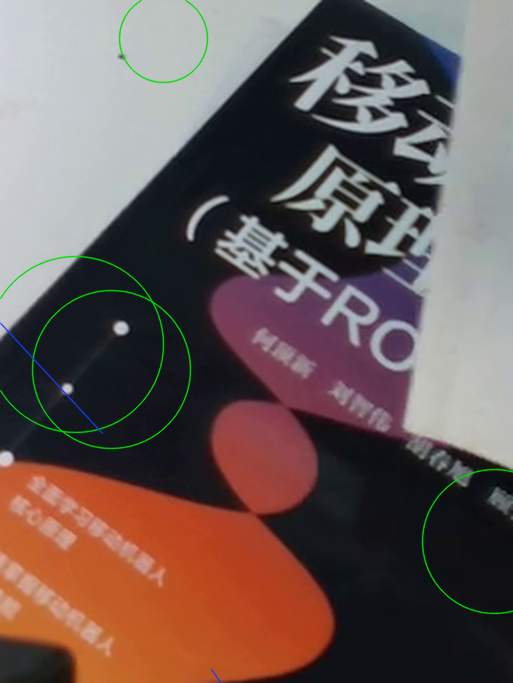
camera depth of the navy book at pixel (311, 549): 248 mm.
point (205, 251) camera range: 278 mm.
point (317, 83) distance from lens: 305 mm.
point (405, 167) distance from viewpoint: 294 mm.
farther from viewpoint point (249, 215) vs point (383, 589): Point (249, 215).
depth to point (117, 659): 235 mm.
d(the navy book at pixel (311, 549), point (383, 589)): 16 mm.
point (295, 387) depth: 264 mm.
